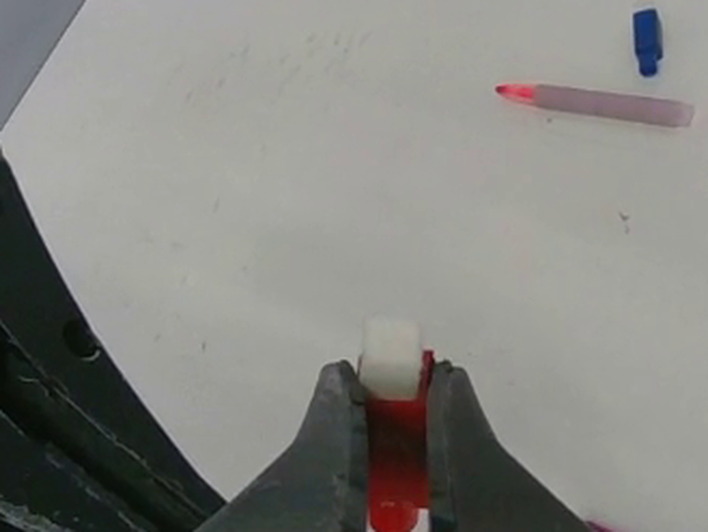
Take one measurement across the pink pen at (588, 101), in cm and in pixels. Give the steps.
True size ≈ 10.4 cm
Opposite edges: (496, 88), (692, 116)
Size in pixels = √((692 - 496)² + (116 - 88)²) = 198 px
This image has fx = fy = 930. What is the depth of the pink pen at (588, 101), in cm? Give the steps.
Depth = focal length · true size / size in pixels = 930 · 10.4 / 198 = 48.8 cm
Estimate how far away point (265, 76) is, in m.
0.582
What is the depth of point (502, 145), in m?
0.479
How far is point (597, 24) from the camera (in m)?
0.484
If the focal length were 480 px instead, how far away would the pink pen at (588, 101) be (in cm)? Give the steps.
Depth = focal length · true size / size in pixels = 480 · 10.4 / 198 = 25.2 cm
